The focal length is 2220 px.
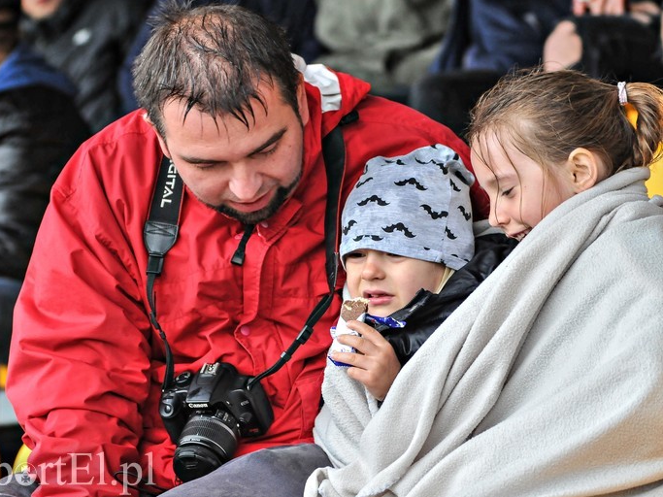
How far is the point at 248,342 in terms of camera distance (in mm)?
4107

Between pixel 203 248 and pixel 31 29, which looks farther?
pixel 31 29

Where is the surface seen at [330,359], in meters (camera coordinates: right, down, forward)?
(0.00, 0.18, 3.65)

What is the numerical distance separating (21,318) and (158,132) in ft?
1.45

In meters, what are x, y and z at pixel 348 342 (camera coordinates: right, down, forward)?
(0.03, 0.15, 3.51)

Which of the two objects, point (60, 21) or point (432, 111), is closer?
point (432, 111)

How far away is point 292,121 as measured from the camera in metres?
3.93

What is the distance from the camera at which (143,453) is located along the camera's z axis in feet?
13.5

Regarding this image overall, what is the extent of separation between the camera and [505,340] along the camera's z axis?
3.36 m

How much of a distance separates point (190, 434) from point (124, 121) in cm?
78

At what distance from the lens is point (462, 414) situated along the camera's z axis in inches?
135

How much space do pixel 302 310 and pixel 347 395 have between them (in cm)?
47

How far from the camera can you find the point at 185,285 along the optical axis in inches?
162

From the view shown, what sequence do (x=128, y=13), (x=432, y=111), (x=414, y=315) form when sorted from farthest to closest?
(x=128, y=13)
(x=432, y=111)
(x=414, y=315)

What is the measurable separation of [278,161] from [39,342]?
55 centimetres

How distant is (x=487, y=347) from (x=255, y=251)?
32.4 inches

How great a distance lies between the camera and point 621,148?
144 inches

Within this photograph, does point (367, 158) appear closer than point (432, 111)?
Yes

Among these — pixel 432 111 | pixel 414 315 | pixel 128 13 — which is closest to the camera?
pixel 414 315

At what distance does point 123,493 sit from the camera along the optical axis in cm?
389

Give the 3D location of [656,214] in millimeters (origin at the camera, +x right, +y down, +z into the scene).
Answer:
(507, -54, 3448)

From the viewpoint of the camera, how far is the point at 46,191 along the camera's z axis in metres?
6.75

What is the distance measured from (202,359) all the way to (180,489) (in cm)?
59
